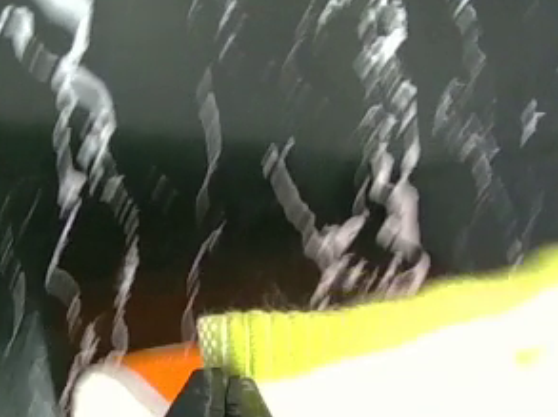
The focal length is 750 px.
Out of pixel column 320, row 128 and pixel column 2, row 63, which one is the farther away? pixel column 320, row 128
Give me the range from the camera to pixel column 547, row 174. 0.361m
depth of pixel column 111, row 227 0.275m
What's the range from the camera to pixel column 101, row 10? 0.279m
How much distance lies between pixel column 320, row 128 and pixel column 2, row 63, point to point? 0.126m
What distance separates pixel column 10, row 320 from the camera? 0.257m
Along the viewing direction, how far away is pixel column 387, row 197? 0.324m
